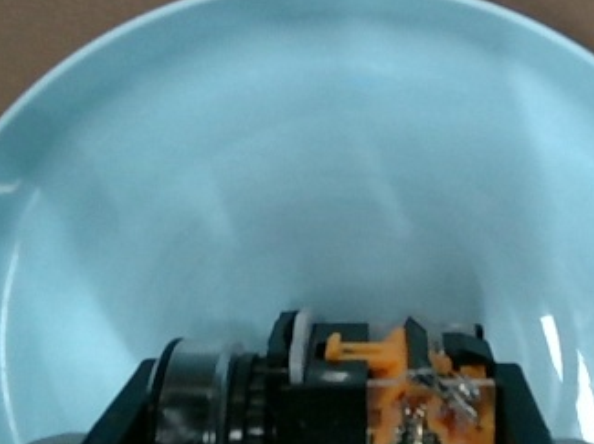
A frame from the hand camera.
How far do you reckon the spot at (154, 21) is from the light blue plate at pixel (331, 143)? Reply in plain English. The distance from the spot at (154, 21) to the light blue plate at pixel (331, 143) is 4.5 centimetres.
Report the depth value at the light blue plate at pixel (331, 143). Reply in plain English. From the lens, the light blue plate at pixel (331, 143) is about 15.6 centimetres away.
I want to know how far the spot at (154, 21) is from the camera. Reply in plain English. From the lens, the spot at (154, 21) is about 14.1 centimetres away.
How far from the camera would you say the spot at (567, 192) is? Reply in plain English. From the look of it, the spot at (567, 192) is 14.8 centimetres from the camera.
